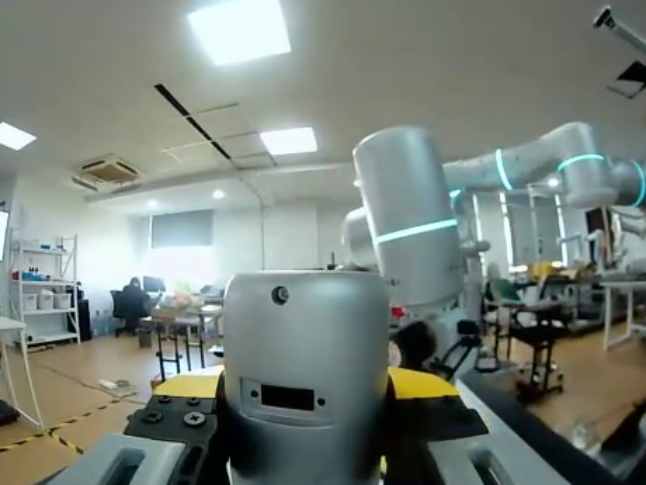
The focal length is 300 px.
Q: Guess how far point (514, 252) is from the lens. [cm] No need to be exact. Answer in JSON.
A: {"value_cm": 416}
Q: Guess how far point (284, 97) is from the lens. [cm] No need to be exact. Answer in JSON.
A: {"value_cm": 249}
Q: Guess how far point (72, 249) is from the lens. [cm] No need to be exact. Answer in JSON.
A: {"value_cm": 365}
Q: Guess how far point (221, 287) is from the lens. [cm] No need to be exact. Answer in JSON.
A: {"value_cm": 486}
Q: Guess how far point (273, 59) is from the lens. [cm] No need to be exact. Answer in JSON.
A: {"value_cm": 195}
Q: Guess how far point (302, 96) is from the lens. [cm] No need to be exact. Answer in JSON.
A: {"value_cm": 249}
